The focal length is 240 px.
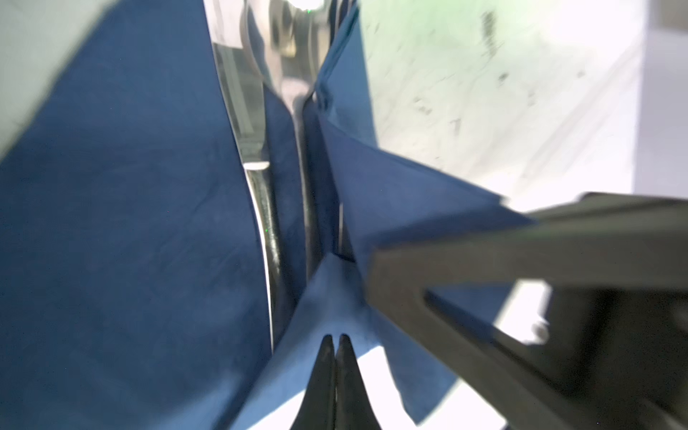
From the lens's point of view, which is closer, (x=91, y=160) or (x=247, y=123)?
(x=91, y=160)

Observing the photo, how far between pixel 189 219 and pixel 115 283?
0.099 feet

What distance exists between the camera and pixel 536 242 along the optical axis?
0.172ft

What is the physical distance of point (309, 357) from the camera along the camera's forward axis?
4.21 inches

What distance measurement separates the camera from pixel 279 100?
0.104 metres

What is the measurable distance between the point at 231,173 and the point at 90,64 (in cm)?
5.0

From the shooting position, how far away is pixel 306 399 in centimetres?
6.5

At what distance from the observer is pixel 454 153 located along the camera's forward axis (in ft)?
0.539

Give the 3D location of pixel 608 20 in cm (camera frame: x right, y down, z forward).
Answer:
(29.4, -19.4, 26.3)

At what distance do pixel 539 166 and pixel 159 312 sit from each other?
0.292m

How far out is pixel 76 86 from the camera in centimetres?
7.4

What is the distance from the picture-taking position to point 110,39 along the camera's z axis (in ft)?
0.252

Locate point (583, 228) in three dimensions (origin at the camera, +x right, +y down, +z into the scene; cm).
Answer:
(5.2, 0.3, 5.1)

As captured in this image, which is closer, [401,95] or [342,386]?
[342,386]

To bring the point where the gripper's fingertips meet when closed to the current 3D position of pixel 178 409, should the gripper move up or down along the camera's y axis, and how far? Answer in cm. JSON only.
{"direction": "down", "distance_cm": 2.2}

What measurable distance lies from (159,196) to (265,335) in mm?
69

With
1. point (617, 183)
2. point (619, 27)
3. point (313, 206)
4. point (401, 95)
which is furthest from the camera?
point (617, 183)

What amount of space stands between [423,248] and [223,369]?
9.7cm

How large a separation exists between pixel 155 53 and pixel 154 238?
0.060 metres

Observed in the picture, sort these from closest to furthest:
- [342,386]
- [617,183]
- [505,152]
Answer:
[342,386]
[505,152]
[617,183]

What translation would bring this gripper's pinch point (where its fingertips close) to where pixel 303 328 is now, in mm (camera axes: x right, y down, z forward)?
(-15, -3, 13)

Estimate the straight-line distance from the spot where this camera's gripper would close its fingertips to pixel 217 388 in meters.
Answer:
0.054

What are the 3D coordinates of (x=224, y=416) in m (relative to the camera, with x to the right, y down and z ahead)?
(-0.049, 0.082, 0.103)

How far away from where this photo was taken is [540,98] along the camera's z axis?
0.211 meters

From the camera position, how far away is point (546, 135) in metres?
0.223

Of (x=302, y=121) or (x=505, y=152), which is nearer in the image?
(x=302, y=121)

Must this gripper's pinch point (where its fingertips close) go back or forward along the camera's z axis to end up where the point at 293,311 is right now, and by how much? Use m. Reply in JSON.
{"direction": "forward", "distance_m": 0.021}
